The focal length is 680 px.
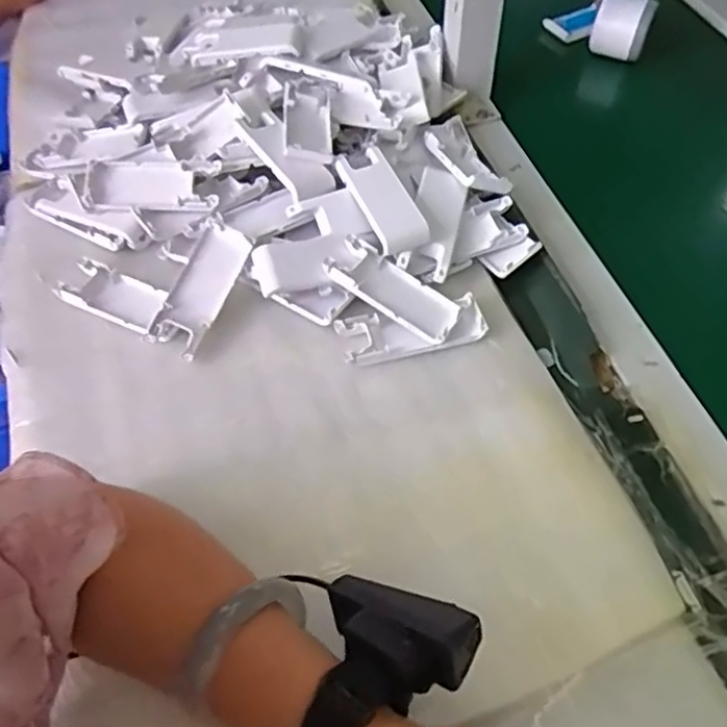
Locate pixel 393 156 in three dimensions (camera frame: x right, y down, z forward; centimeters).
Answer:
(2.5, -17.7, 58.3)

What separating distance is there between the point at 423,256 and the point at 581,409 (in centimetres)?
16.5

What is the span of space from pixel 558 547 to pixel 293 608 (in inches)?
6.35

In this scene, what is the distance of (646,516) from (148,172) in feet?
1.441

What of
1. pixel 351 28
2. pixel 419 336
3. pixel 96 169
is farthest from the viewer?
pixel 351 28

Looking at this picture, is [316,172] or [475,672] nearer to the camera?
[475,672]

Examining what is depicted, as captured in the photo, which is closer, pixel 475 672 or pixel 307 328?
pixel 475 672

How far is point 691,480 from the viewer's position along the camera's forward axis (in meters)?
0.431

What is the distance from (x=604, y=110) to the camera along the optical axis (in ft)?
2.443

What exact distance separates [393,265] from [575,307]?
13.7 cm

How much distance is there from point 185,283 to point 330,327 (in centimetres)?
10.8

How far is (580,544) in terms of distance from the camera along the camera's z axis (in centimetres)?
39.9

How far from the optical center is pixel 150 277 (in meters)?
0.529

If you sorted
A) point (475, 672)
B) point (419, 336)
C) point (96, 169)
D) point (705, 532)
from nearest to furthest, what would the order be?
point (475, 672), point (705, 532), point (419, 336), point (96, 169)

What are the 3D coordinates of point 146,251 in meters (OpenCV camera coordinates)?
(-0.172, -0.089, 0.542)

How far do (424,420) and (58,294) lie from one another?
290mm

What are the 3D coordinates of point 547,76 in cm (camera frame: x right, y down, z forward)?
(19.2, -30.0, 71.5)

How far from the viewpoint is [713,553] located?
40.4cm

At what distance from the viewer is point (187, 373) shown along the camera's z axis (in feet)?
1.560

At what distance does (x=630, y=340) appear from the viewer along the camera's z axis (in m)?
0.495

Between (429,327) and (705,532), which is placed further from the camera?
(429,327)

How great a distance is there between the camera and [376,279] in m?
0.500

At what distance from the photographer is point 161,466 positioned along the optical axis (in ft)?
1.430
